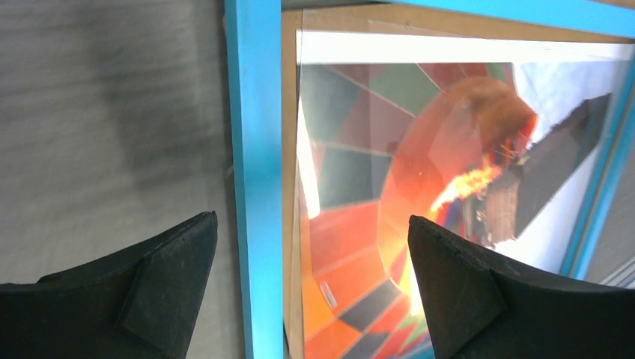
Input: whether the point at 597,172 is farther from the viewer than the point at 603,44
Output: Yes
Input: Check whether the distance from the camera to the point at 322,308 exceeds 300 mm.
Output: No
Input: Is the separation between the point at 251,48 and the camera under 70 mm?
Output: No
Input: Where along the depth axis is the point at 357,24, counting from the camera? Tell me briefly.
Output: Maybe 190 mm.
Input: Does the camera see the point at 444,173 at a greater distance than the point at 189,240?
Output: Yes
